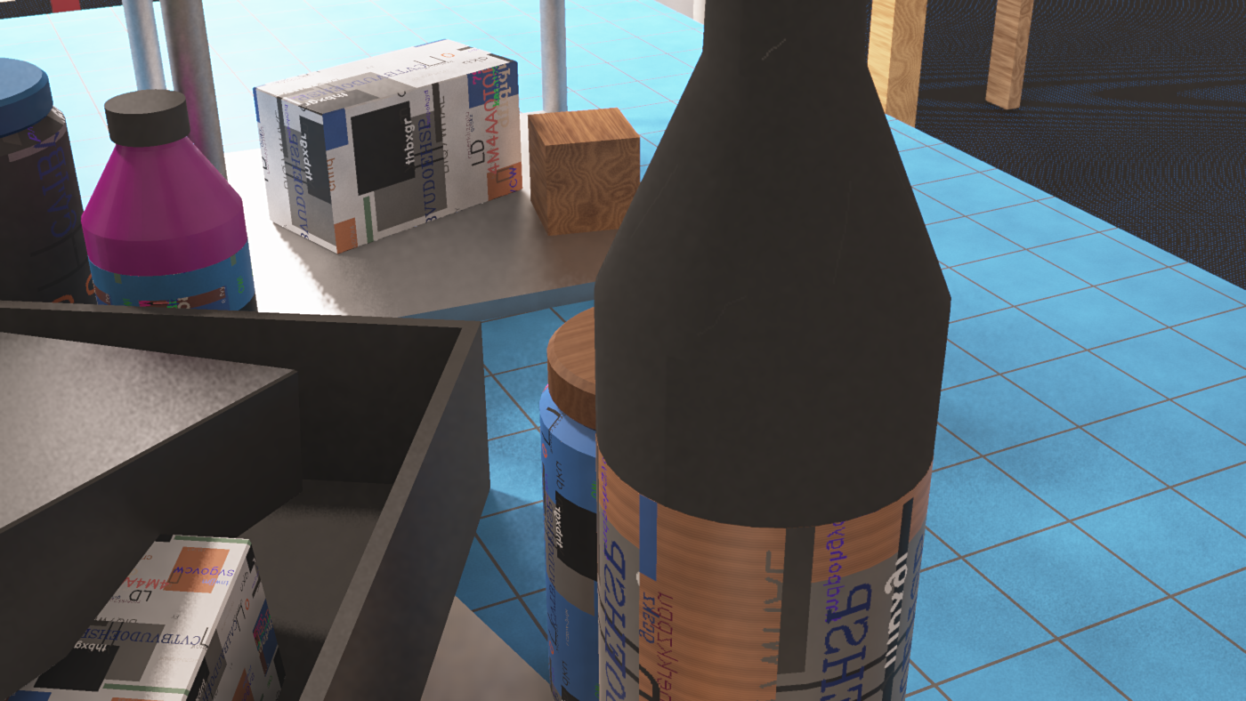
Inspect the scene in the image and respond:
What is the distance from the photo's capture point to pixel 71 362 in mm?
461

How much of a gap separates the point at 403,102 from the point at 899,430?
0.511m

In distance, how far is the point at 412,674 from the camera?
0.449m

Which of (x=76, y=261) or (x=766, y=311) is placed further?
(x=76, y=261)

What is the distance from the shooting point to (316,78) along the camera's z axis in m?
0.764

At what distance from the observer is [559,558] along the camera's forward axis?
0.419m

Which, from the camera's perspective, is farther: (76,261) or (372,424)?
(76,261)

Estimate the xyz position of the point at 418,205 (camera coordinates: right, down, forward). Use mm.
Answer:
(-112, -80, 777)

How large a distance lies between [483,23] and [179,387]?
0.798 metres

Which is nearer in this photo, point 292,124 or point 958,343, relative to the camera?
point 958,343

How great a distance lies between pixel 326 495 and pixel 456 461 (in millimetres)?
86

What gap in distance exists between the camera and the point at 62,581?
35.9 centimetres

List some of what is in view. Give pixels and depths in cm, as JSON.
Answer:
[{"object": "cube", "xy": [582, 169], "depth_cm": 75.6}]

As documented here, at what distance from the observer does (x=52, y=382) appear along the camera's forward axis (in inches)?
17.36

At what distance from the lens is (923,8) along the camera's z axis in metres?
2.539

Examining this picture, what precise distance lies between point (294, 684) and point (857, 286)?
0.897ft

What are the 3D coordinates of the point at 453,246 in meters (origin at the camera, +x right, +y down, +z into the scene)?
(-0.090, -0.055, 0.757)

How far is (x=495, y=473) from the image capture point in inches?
22.87
